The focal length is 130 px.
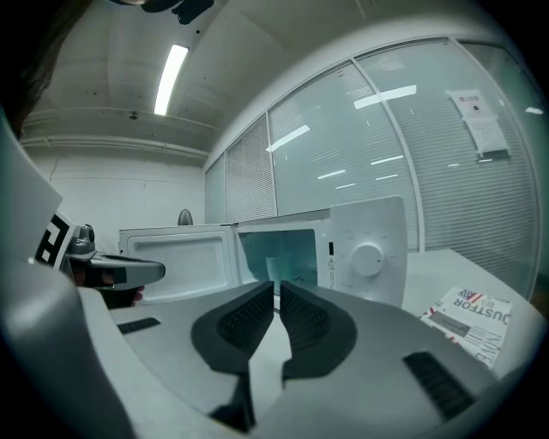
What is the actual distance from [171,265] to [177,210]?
2.846m

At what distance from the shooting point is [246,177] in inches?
62.96

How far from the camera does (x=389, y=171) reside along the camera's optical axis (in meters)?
0.607

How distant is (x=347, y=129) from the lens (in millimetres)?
754

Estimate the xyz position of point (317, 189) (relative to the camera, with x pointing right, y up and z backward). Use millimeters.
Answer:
(331, 222, -951)

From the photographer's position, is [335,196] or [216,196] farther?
[216,196]

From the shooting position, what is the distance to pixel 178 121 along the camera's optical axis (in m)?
1.967

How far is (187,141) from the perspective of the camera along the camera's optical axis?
2.579 metres

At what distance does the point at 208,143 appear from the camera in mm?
2701

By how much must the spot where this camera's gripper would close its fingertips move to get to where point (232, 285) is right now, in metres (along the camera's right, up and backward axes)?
(-0.131, -0.170, -0.287)

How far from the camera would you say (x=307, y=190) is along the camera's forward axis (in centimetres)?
101.2

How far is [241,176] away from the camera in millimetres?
1684

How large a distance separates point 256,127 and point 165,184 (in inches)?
95.10

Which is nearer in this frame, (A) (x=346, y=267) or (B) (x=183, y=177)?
(A) (x=346, y=267)

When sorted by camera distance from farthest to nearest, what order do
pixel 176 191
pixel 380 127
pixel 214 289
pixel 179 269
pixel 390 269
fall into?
pixel 176 191 → pixel 380 127 → pixel 214 289 → pixel 179 269 → pixel 390 269

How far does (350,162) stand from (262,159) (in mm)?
929

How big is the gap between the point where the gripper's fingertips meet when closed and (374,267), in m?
0.123

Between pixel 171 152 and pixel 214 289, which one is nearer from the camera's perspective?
pixel 214 289

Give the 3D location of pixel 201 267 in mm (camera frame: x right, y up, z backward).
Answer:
(-223, -150, -352)

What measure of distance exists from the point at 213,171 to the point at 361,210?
9.389 feet

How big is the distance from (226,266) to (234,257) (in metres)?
0.039

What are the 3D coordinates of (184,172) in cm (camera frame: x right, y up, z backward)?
(-215.0, 108.1, -263.5)

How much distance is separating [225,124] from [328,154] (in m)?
2.300

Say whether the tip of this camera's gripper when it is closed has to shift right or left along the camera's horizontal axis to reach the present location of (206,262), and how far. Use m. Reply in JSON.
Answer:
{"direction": "left", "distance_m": 0.204}

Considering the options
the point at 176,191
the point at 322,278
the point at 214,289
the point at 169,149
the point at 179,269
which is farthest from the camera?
the point at 176,191

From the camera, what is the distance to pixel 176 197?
8.122 feet

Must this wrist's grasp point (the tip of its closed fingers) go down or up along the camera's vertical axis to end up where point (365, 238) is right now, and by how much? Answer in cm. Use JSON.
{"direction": "up", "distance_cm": 2.8}
